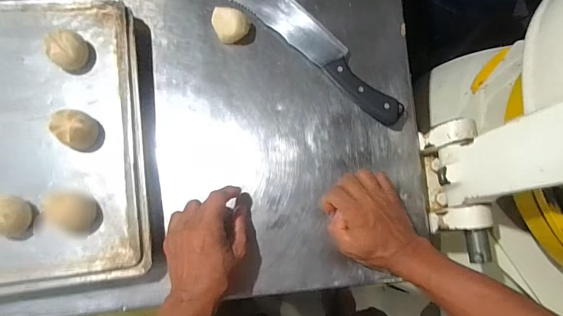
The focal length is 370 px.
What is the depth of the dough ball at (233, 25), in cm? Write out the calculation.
Opposite edges: (211, 24), (251, 24)
Actual span ~ 5.4 cm
Span in the image = 251 - 211 = 40 px
Distance from the camera = focal length * actual span / span in the image = 370 * 5.4 / 40 = 50.0 cm
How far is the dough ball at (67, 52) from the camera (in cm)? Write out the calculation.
Opposite edges: (45, 51), (91, 51)
Actual span ~ 5.4 cm
Span in the image = 91 - 45 = 46 px
Distance from the camera = focal length * actual span / span in the image = 370 * 5.4 / 46 = 43.4 cm
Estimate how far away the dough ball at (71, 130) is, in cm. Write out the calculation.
Opposite edges: (49, 129), (101, 129)
Actual span ~ 5.9 cm
Span in the image = 101 - 49 = 52 px
Distance from the camera = focal length * actual span / span in the image = 370 * 5.9 / 52 = 42.0 cm
